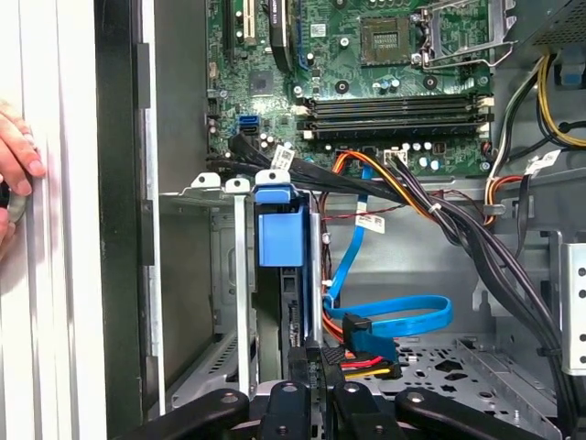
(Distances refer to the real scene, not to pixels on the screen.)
[request] Length of the straight line joining the point at (271, 130) and the point at (451, 208)? Tell me briefly.
[reply] About 0.16 meters.
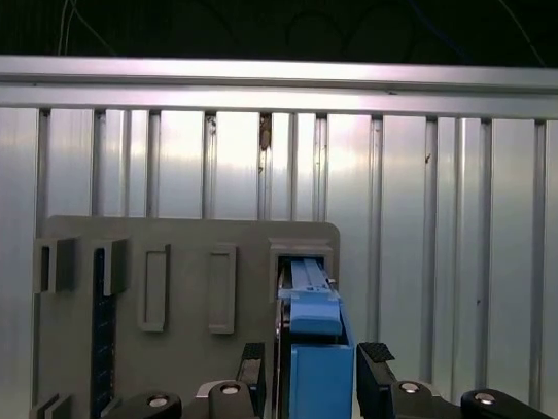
[request] Length of the straight line joining the point at (245, 101) and the point at (164, 53)? Tell me briefly.
[reply] About 0.95 meters.
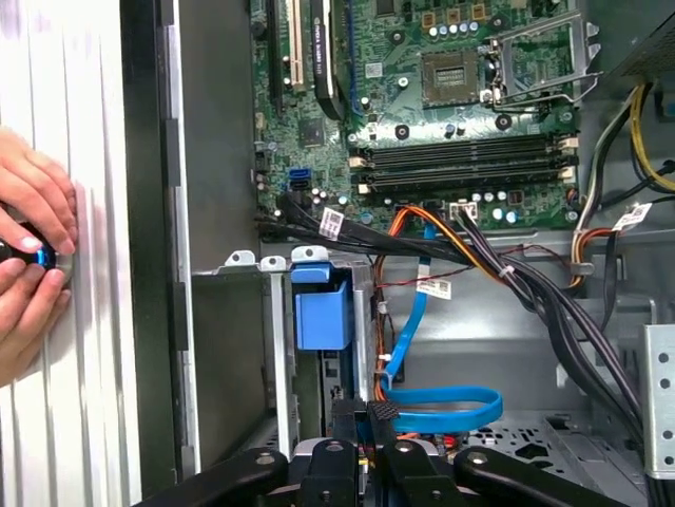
[request] Length of the straight line joining the point at (235, 176) and the point at (259, 401)? Tell me briefly.
[reply] About 0.17 meters.
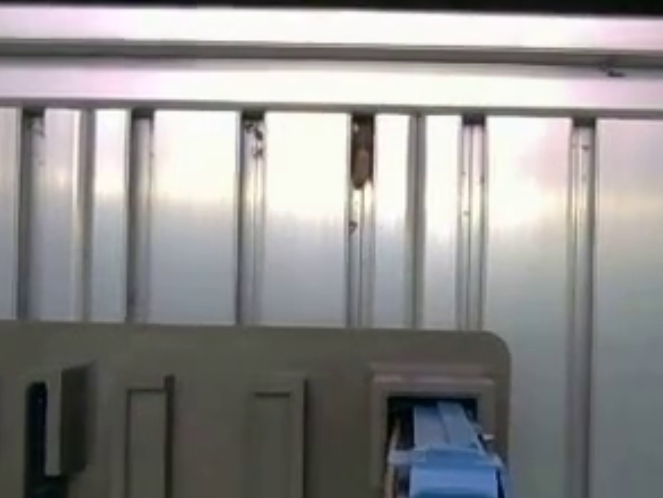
[request] Length of the straight line joining the point at (313, 399) and the point at (10, 98)? Tell me briefly.
[reply] About 0.16 meters.
